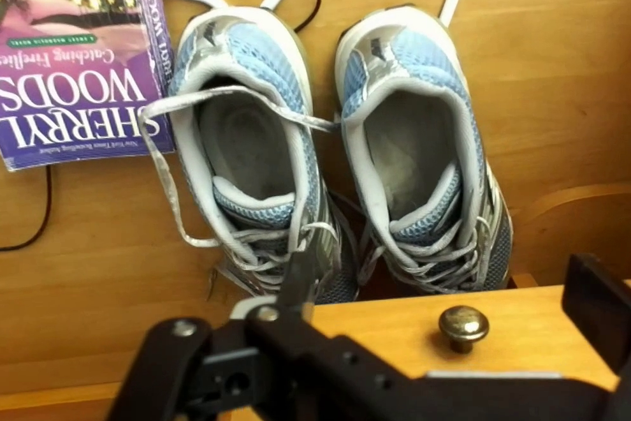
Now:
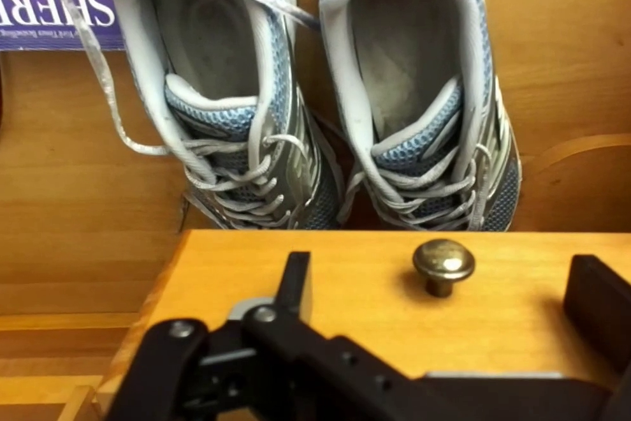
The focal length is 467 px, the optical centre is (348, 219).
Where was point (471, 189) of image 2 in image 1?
[474, 250]
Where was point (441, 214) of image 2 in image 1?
[449, 271]
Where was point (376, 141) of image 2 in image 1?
[391, 218]
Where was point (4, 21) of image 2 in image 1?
[65, 138]
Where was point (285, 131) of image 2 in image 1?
[317, 217]
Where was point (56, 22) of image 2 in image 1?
[109, 136]
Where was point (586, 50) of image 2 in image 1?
[556, 120]
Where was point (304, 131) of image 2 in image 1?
[328, 212]
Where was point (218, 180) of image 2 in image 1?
[259, 261]
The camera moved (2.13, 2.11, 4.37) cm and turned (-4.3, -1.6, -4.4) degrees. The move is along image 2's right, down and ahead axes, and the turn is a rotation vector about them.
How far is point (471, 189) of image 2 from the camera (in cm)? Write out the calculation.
Same point in image 1: (474, 250)
Lens distortion: small
Corrected for the turn = (474, 250) rotated by (4.3, 1.6, 4.4) degrees = (486, 225)
Shift in y = 225 − 189 = 36 px
Pixels from centre = 225 − 219 = 6 px
Depth = (focal length × move down − pixels from centre × move ahead) ÷ shift = (467 × 2.11 − 6 × 4.37) ÷ 36 = (985.37 − 26.22) ÷ 36 = 959.15 ÷ 36 = 26.6 cm
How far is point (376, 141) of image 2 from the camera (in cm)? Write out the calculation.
Same point in image 1: (391, 218)
Lens distortion: small
Corrected for the turn = (391, 218) rotated by (4.3, 1.6, 4.4) degrees = (406, 187)
Shift in y = 187 − 141 = 46 px
Pixels from centre = 187 − 219 = -32 px
Depth = (focal length × move down − pixels from centre × move ahead) ÷ shift = (467 × 2.11 − (-32) × 4.37) ÷ 46 = (985.37 − (-139.84)) ÷ 46 = 1125.21 ÷ 46 = 24.5 cm
